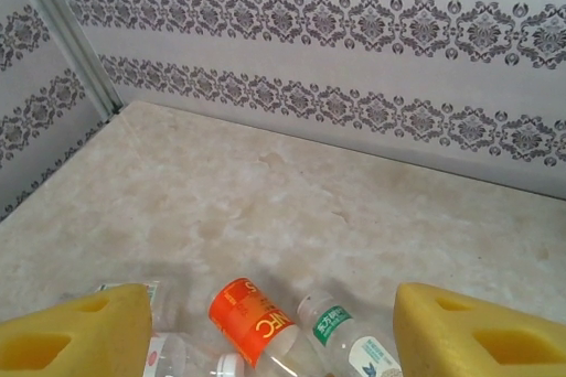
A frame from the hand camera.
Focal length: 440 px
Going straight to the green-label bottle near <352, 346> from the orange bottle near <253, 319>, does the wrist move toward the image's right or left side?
right

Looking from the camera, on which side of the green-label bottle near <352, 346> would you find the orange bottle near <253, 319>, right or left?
left

